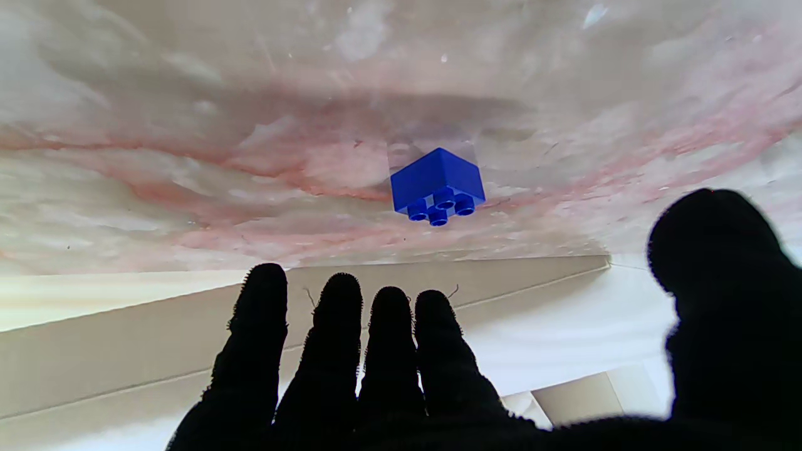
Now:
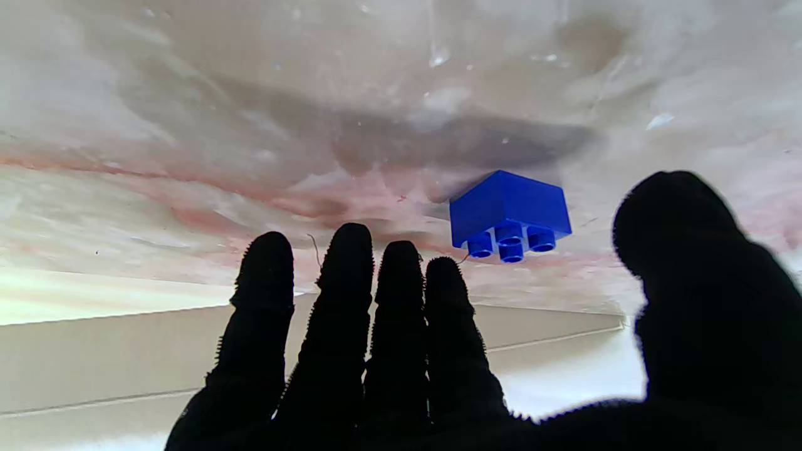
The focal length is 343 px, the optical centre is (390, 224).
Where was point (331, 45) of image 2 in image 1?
out of view
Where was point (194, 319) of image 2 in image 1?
[181, 305]
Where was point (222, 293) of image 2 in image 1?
[206, 277]
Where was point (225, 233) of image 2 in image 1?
[191, 207]
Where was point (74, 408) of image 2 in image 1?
[72, 403]
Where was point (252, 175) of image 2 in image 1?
[199, 133]
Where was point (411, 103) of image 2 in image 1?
[337, 21]
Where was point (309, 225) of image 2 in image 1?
[272, 187]
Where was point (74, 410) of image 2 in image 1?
[73, 406]
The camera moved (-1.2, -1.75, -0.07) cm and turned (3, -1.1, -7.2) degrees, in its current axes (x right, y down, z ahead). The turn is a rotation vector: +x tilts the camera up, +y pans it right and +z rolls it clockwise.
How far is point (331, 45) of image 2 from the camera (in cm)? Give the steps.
Match in image 1: out of view, so can't triangulate
Depth ≈ 8.1 cm
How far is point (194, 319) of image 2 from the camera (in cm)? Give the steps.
Match in image 1: (181, 305)
Lens distortion: small
Without the rotation = (181, 305) rotated by (-3, 1.1, 7.2) degrees = (178, 296)
Disparity in y = 296 - 319 = -23 px
Pixels from centre = 296 - 224 = 72 px
Depth = (focal length · move down - pixels from centre · move ahead) / disparity = (343 · (-1.75) - 72 · (-0.07)) / (-23) = (-600.25 - (-5.04)) / (-23) = -595.21 / (-23) = 25.9 cm
